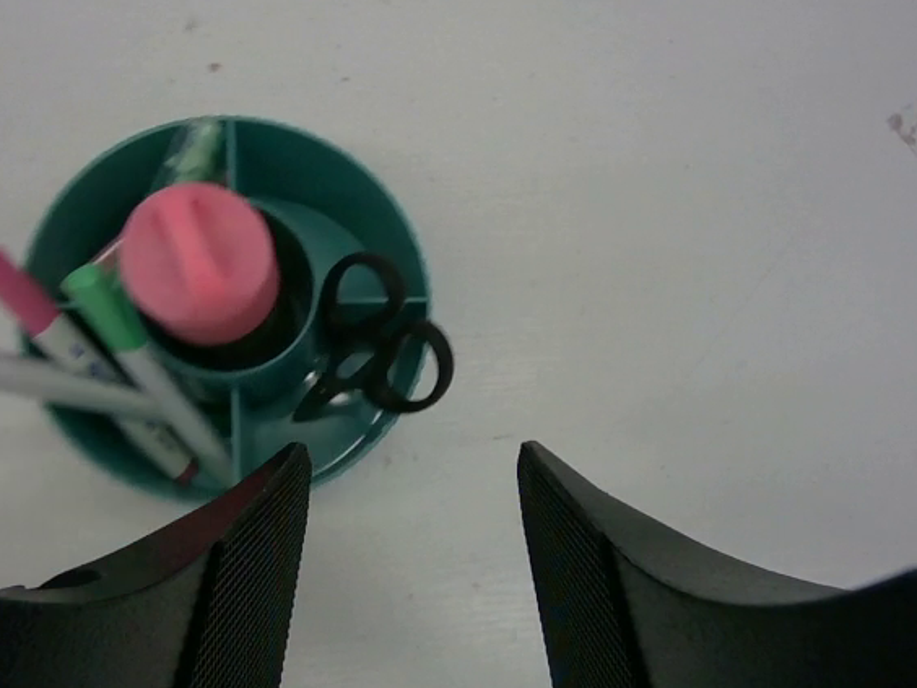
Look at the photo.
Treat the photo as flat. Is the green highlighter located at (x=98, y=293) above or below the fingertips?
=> above
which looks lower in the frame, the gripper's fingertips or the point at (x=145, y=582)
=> the point at (x=145, y=582)
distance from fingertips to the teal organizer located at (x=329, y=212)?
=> 178 millimeters
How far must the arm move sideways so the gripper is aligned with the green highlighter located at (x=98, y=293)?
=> left: 101 millimeters
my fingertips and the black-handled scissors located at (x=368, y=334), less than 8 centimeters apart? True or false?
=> false
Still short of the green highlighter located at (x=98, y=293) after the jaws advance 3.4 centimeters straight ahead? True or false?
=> true
